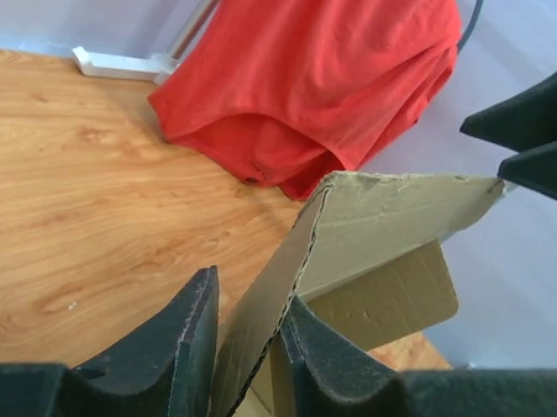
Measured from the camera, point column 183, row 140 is 69.8 cm away.
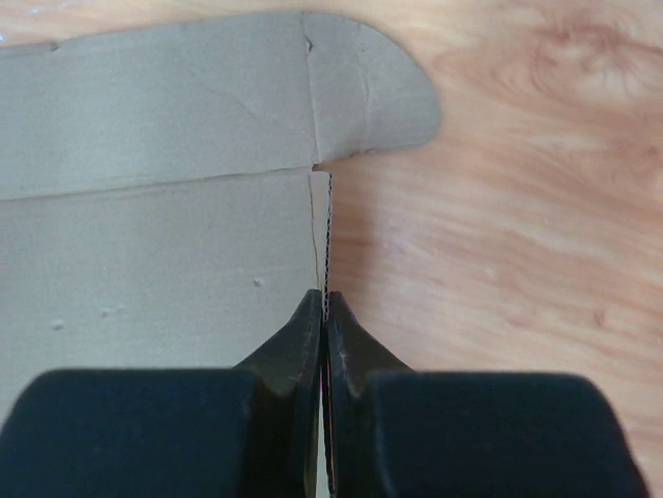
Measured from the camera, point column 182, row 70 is 16.1 cm away.
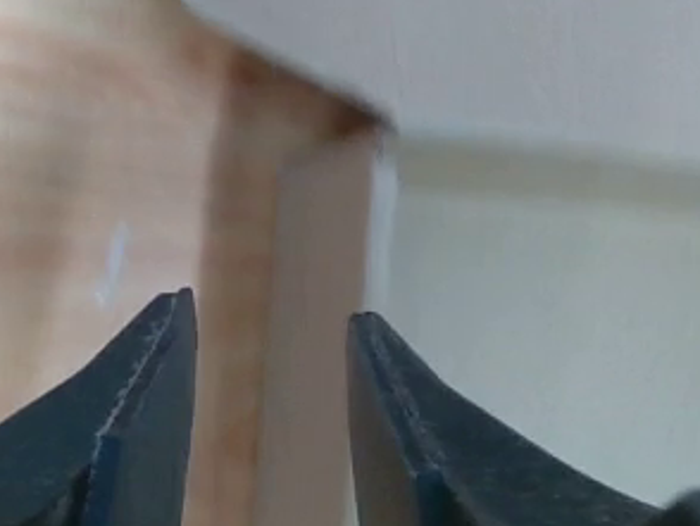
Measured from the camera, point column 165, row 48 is 23.7 cm away.
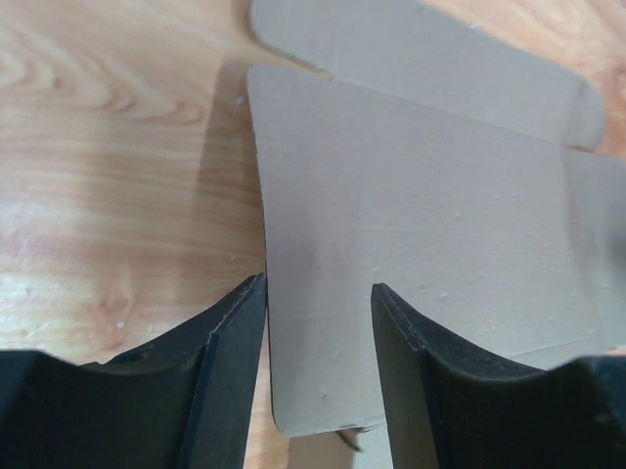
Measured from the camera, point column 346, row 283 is 18.8 cm away.
